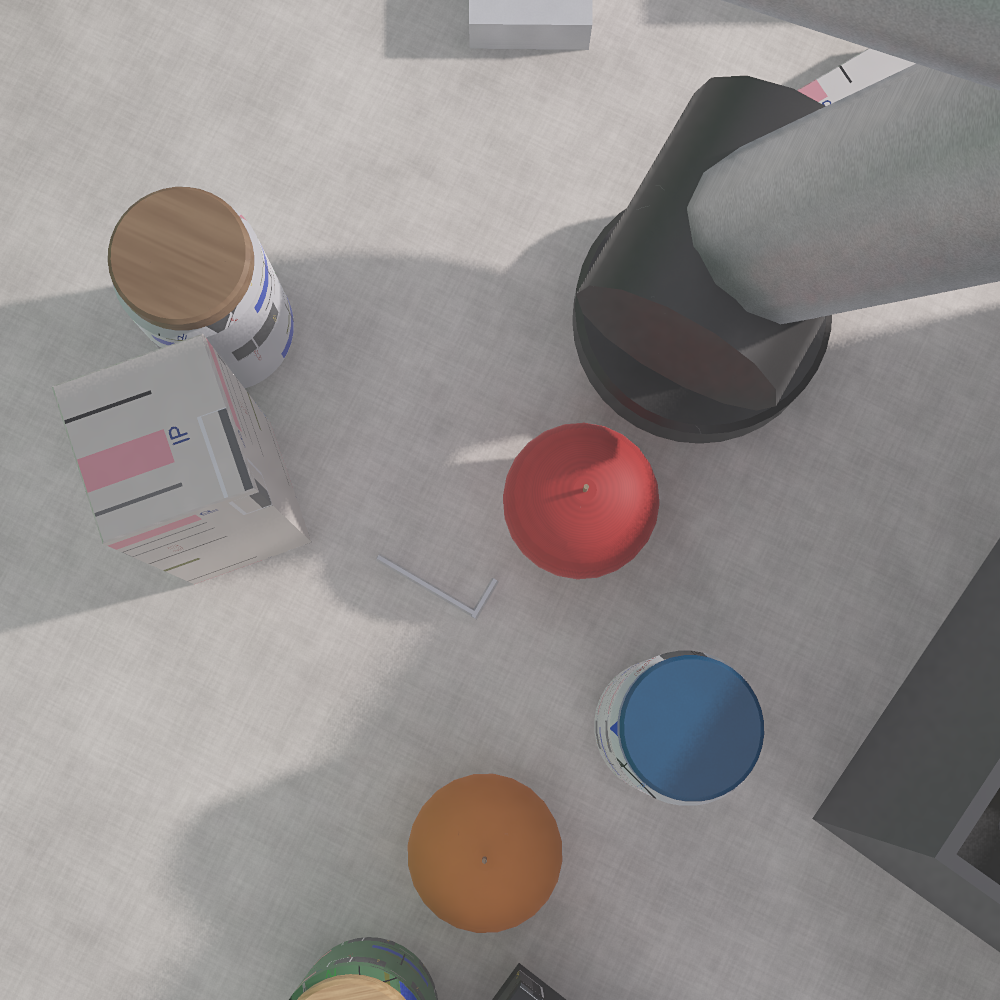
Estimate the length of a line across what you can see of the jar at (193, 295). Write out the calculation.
Real size: about 7.0 cm
Endpoints: (149, 337), (257, 238)
Apparent size = sqrt((257 - 149)^2 + (337 - 238)^2) = 147 px
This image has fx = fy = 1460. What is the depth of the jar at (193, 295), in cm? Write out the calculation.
Distance = focal length * real size / apparent size = 1460 * 7.0 / 147 = 69.5 cm
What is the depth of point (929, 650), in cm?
78.3
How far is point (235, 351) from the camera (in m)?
0.738
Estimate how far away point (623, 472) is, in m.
0.735
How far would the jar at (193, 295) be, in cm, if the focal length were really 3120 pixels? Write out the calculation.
Distance = focal length * real size / apparent size = 3120 * 7.0 / 147 = 148.6 cm
